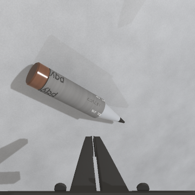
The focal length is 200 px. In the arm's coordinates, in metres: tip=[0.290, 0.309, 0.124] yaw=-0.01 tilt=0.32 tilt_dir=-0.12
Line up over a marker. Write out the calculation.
Marker: at (69, 92)
Spot straight below the gripper: (70, 103)
Offset right in the image ≈ -0.006 m
Offset up in the image ≈ 0.019 m
Image right, in the arm's axes = (cos(yaw), sin(yaw)) = (cos(-0.01), sin(-0.01)) = (1.000, -0.010)
Image up, in the arm's axes = (-sin(yaw), cos(yaw)) = (0.010, 1.000)
Move = offset right * image right + offset up * image up = -0.006 * (1.000, -0.010) + 0.019 * (0.010, 1.000) = (-0.006, 0.019) m
New position = tip + move = (0.290, 0.309) + (-0.006, 0.019) = (0.284, 0.328) m
Distance to move = sqrt((-0.006)^2 + 0.019^2) = 0.01992 m
Lined up to begin with (within 0.02 m)? 0.01992 < 0.02, so yes
